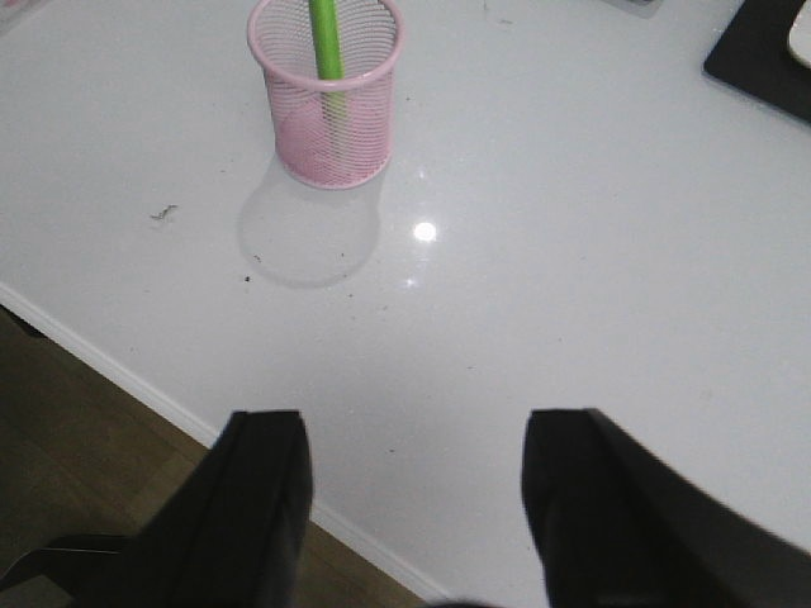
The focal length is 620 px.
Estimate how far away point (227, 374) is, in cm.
36.2
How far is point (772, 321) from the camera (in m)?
0.40
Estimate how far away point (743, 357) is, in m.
0.39
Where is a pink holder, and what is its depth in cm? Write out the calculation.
Position in the image: (331, 123)
Edge pixels: (268, 94), (390, 94)
Size in pixels = 390 - 268 = 122 px
Real size ≈ 7.2 cm
Distance from the camera = focal length * real size / size in pixels = 620 * 7.2 / 122 = 36.6 cm
